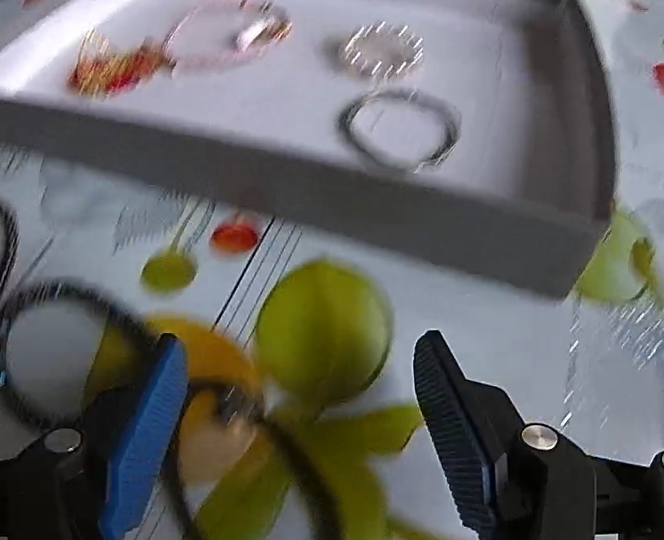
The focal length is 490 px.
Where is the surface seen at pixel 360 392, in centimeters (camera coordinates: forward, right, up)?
(13.4, 0.8, -3.4)

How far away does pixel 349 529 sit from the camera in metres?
0.11

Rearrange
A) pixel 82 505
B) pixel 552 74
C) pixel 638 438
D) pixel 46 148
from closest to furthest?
pixel 82 505 → pixel 638 438 → pixel 46 148 → pixel 552 74

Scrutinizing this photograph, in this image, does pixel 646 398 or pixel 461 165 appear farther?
pixel 461 165

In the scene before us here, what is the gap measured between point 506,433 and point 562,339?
0.242ft

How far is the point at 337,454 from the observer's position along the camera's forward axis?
124 mm

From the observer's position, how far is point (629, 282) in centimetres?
15.3

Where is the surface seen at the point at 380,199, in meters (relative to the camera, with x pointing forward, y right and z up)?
(0.140, 0.014, 0.020)

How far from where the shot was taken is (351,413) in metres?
0.13

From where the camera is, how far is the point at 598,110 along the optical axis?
0.16m

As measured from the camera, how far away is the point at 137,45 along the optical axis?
0.24m

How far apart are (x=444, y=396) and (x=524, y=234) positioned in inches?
2.31

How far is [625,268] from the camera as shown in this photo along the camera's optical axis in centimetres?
15.7

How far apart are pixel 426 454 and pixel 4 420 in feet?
0.41

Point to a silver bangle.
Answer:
(400,126)

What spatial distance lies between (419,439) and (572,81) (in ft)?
0.58

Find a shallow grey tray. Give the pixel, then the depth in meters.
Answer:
(271, 180), 0.150 meters

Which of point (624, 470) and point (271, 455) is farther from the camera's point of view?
point (271, 455)

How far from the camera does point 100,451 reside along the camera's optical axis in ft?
0.23
